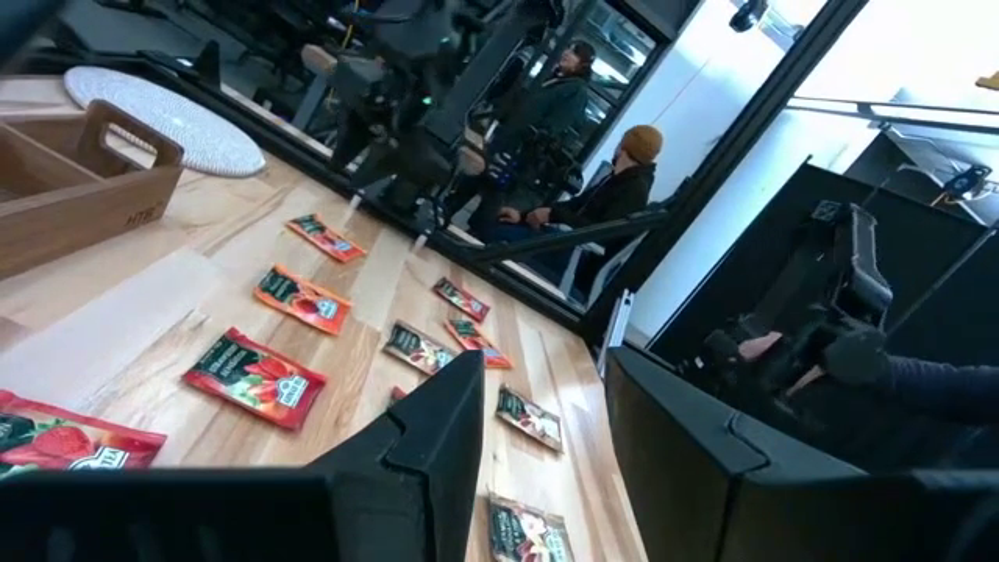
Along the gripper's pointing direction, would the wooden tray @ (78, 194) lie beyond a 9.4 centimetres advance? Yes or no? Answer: Yes
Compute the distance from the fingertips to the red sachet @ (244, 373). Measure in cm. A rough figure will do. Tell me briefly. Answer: Looks like 28 centimetres.
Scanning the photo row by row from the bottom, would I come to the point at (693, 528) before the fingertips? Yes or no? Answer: Yes.
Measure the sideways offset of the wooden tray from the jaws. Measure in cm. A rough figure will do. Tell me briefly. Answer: Approximately 27 centimetres to the left.
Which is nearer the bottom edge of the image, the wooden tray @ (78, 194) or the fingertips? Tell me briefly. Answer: The fingertips are nearer the bottom of the image than the wooden tray @ (78, 194).
